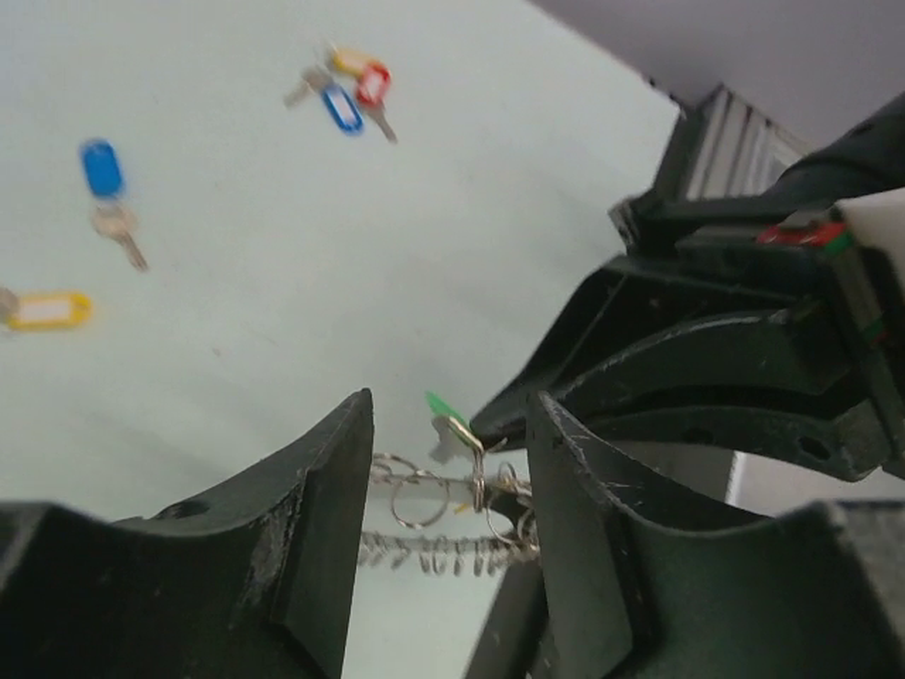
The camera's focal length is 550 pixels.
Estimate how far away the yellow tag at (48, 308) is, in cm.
36.1
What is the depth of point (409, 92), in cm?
51.7
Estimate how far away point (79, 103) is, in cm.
40.4
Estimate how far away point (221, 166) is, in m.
0.42
